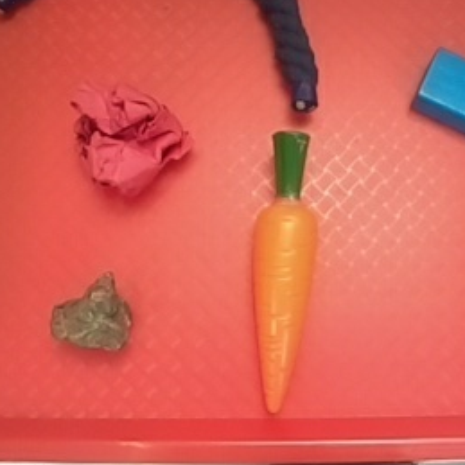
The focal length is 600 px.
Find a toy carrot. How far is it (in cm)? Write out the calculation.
Pixel: (282, 230)
Edges: (285, 131), (285, 392)
Apparent size = 392 − 131 = 261 px
Physical size ≈ 11.7 cm
Distance from the camera = focal length × physical size / apparent size = 600 × 11.7 / 261 = 26.9 cm
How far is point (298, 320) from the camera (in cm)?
26.4
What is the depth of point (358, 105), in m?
0.284
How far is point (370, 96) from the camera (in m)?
0.285
